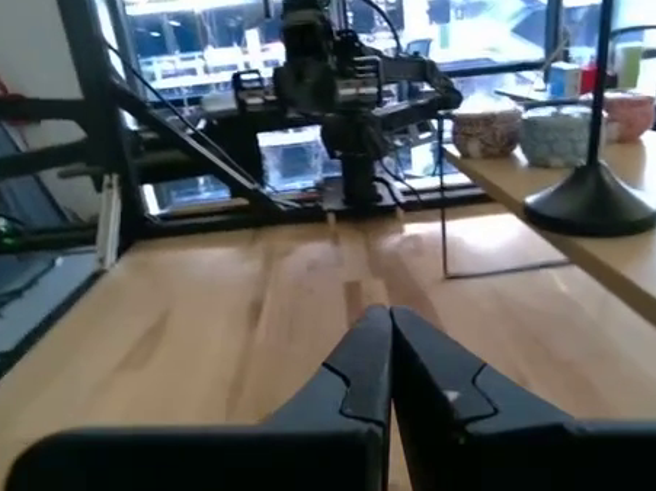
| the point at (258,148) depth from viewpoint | 1.13 m |
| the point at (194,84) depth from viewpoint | 3.59 m |
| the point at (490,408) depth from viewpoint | 0.06 m |
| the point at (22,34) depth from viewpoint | 3.23 m |
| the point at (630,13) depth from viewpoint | 3.40 m |
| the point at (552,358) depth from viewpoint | 0.38 m |
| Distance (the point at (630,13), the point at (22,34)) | 4.37 m |
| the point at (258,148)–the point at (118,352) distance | 0.74 m |
